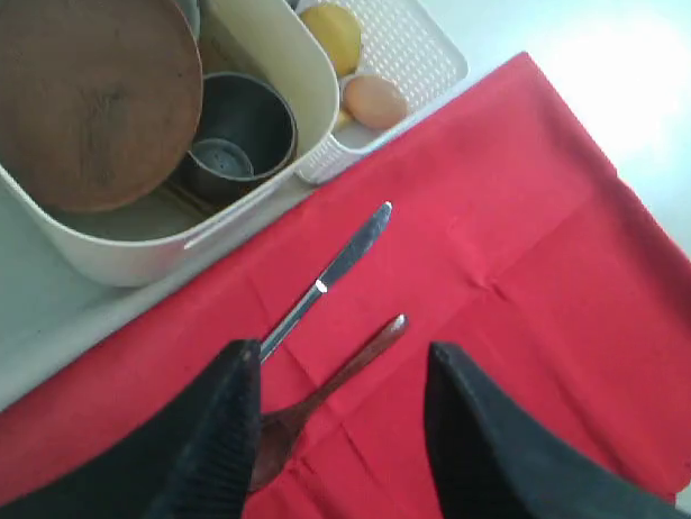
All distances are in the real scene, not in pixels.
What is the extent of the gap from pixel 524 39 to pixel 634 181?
7.40 inches

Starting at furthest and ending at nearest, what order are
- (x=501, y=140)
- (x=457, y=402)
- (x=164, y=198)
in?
1. (x=501, y=140)
2. (x=164, y=198)
3. (x=457, y=402)

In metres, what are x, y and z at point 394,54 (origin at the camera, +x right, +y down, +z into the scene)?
(0.041, -0.171, 0.455)

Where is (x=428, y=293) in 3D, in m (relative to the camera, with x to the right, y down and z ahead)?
(0.069, 0.028, 0.461)

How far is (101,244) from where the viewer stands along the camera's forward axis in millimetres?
242

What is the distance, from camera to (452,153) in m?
0.51

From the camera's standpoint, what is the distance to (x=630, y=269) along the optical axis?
548mm

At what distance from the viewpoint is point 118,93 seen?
32.2 centimetres

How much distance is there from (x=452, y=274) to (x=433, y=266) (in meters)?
0.02

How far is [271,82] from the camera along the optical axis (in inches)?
14.31

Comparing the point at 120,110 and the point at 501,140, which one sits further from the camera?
the point at 501,140

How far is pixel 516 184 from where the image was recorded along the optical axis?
525 mm

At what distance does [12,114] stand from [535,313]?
0.42 m

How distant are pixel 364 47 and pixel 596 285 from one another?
30.7cm

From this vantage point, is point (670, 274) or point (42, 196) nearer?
point (42, 196)

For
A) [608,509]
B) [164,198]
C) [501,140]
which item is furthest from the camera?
[501,140]

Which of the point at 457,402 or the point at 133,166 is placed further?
the point at 133,166

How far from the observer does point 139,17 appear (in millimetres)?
317

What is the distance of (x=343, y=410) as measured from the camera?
0.41m

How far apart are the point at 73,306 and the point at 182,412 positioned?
31.8 cm

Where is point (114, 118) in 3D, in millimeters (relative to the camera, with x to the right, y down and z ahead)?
(-136, -83, 324)

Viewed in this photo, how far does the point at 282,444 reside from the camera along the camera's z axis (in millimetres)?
385

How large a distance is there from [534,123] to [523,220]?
0.352 feet
